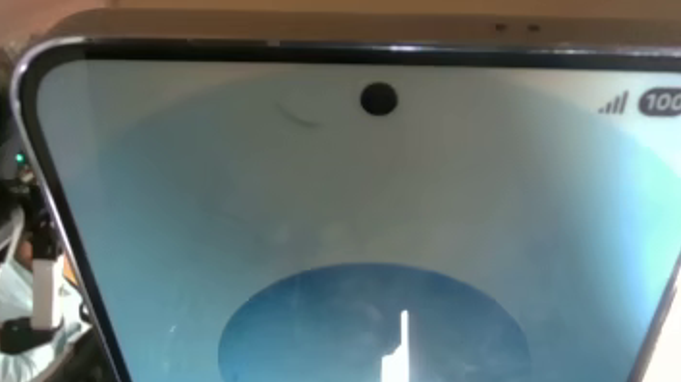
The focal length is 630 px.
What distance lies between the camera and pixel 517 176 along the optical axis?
6.3 cm

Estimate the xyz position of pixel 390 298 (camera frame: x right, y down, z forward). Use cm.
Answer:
(0.6, 1.3, 7.4)

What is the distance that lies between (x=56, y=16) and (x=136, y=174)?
782 mm

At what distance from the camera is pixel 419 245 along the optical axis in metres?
0.069

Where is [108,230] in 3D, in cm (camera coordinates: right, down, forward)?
(-2.5, 0.4, 7.0)

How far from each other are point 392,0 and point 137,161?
83.4cm

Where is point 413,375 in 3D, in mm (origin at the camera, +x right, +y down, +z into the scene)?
(10, 24, 81)

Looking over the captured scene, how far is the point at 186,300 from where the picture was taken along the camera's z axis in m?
0.075

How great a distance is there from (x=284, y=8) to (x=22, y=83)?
851 mm

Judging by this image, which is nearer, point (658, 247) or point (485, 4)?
point (658, 247)

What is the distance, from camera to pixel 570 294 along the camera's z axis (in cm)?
7.2

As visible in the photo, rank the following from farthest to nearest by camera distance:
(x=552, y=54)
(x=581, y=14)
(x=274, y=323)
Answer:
(x=581, y=14) > (x=274, y=323) > (x=552, y=54)

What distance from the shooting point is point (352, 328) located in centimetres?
7.7

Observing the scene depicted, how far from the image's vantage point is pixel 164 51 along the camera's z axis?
0.193 ft

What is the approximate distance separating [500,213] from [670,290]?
0.023 meters

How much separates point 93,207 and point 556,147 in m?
0.049

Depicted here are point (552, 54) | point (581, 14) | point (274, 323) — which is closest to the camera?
point (552, 54)

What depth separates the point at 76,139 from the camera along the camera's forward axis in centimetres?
6.4

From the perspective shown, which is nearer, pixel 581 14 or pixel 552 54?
pixel 552 54

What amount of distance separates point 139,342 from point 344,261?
0.095 ft

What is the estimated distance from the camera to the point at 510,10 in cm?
83.5

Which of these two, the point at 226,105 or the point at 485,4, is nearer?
the point at 226,105

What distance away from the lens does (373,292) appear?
0.240ft
